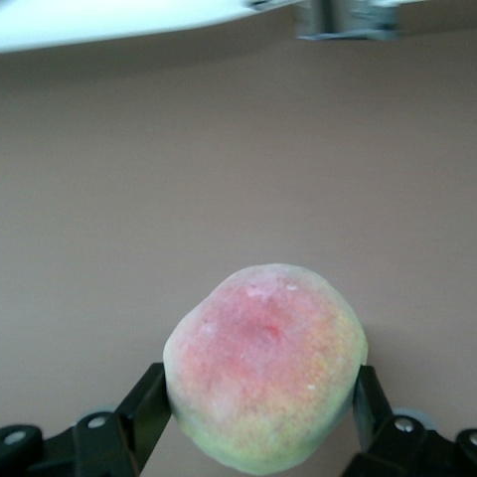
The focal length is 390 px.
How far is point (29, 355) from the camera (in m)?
0.279
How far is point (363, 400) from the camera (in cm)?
12.8
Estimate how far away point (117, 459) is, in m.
0.091
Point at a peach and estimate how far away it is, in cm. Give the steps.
Location: (264, 358)
Edges: (193, 440), (339, 294)
Span in the image = √((339 − 193)² + (440 − 294)²) = 206 px
Actual span ≈ 7.0 cm
Depth = focal length × actual span / span in the image = 390 × 7.0 / 206 = 13.3 cm
